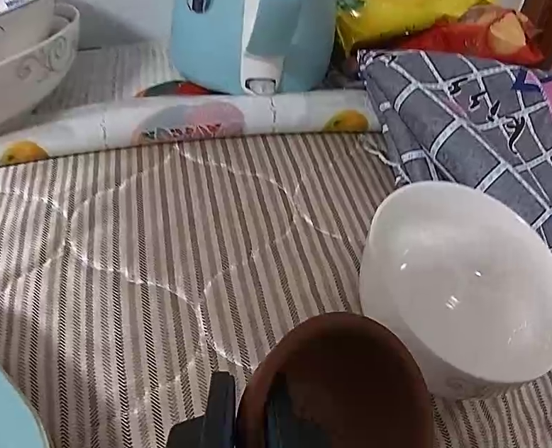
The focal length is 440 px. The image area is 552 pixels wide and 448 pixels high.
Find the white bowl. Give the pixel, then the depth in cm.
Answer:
(465,293), 24.1 cm

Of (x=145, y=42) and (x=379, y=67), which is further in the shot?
(x=145, y=42)

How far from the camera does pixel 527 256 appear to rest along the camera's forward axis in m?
0.228

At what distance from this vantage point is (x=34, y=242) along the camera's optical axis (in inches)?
9.63

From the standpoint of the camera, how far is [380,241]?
0.694 ft

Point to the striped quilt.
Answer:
[124, 236]

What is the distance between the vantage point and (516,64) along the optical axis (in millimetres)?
348

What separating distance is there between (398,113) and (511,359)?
7.34 inches

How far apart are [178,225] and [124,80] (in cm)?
19.0

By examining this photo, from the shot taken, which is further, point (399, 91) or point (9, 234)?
point (399, 91)

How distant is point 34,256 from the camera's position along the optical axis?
238 mm

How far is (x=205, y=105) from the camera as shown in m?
0.309

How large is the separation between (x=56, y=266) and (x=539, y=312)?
28.0 cm

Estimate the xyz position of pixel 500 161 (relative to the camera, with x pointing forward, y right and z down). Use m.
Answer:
(0.260, 0.148, -0.045)

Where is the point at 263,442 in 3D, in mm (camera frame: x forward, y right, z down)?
(97, -3, 53)

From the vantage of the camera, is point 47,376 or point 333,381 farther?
point 47,376

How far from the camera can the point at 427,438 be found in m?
0.123

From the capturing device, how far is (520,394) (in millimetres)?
223

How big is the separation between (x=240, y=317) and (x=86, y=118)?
185 millimetres

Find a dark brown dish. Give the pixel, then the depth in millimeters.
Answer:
(340, 405), 129 millimeters
